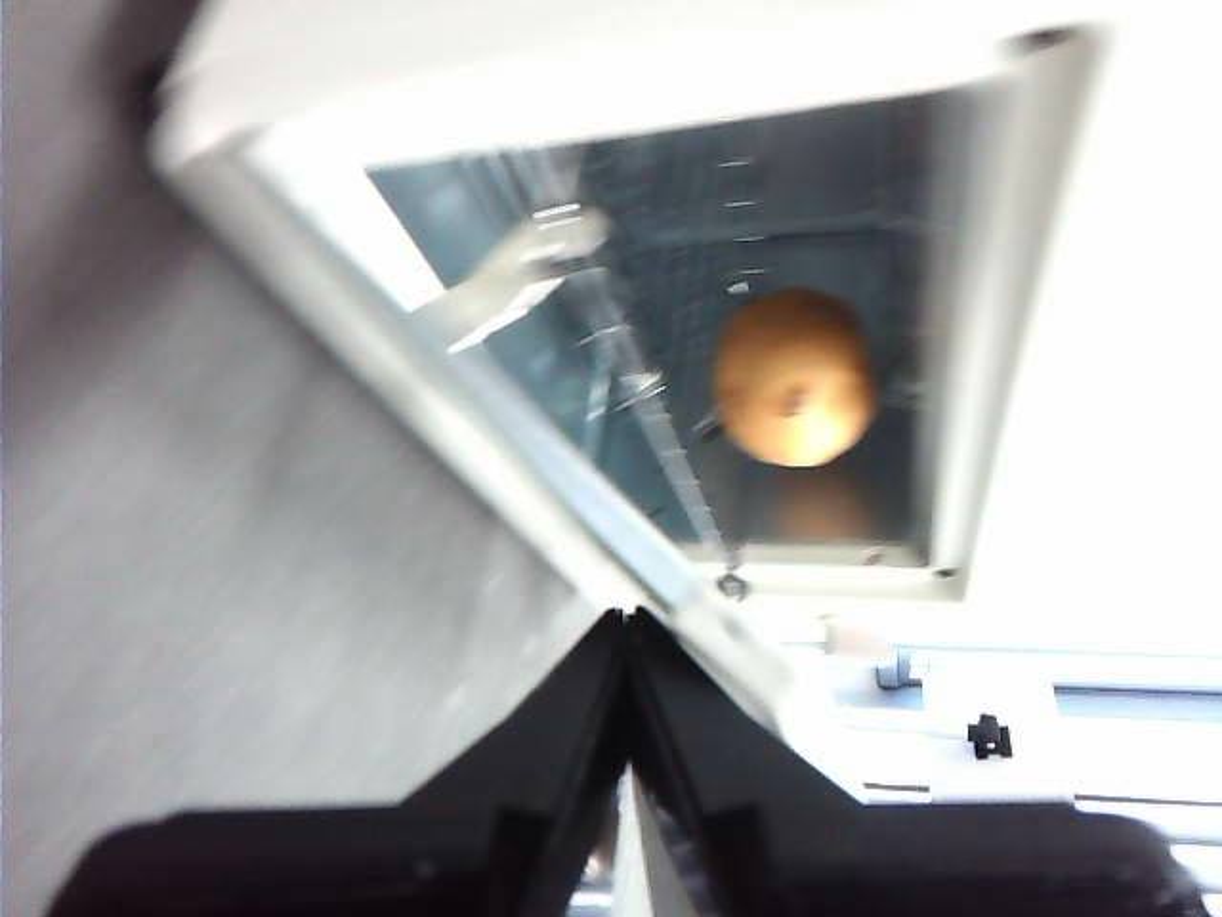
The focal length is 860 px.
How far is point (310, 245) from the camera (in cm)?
20.8
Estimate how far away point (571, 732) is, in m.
0.091
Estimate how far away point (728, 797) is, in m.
0.079
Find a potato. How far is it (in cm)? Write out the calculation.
Pixel: (797, 377)
Opposite edges: (712, 376), (873, 381)
Size in pixels = sqrt((873 - 712)**2 + (381 - 376)**2) = 161 px
Physical size ~ 5.7 cm
Depth = focal length * physical size / size in pixels = 860 * 5.7 / 161 = 30.4 cm
